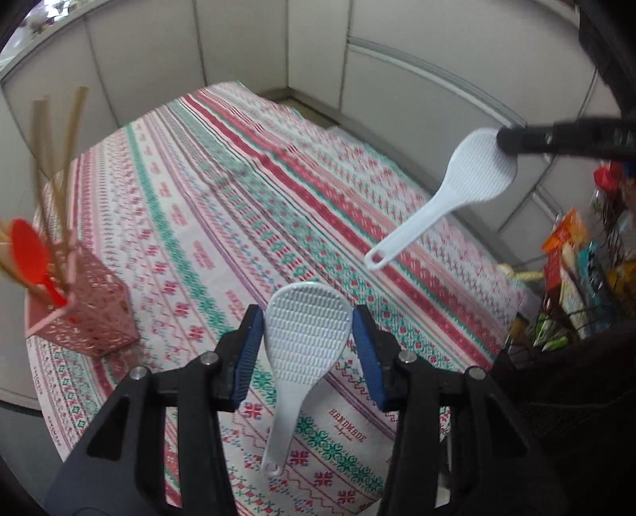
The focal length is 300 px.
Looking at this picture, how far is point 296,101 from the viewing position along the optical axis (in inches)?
40.86

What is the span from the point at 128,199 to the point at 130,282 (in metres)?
0.144

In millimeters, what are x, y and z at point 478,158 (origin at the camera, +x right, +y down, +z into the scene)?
(110, -58, 120)

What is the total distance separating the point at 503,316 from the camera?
21.5cm

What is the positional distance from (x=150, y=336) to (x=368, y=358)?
206mm

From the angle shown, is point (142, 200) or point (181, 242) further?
point (142, 200)

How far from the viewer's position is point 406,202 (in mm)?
294

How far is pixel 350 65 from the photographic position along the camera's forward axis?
0.658 metres

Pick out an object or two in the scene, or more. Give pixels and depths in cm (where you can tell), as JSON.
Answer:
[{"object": "pink lattice utensil holder", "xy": [91, 310]}, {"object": "wire rack", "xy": [572, 270]}, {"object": "white rice paddle", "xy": [302, 341], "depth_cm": 10.2}, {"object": "red spoon", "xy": [32, 258]}, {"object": "striped tablecloth", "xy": [223, 206], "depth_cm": 27.5}]

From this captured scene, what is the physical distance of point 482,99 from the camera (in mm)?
388

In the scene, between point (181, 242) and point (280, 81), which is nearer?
point (181, 242)

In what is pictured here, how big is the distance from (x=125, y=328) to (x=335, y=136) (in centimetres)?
38.0

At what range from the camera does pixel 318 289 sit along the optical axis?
0.337 ft

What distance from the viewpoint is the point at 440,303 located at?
22.4 centimetres

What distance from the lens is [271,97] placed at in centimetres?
100.9

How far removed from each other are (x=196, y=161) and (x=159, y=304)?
221 mm

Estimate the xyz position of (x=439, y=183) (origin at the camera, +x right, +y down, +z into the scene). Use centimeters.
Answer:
(41.3, -20.8, 66.2)

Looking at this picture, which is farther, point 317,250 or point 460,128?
point 460,128
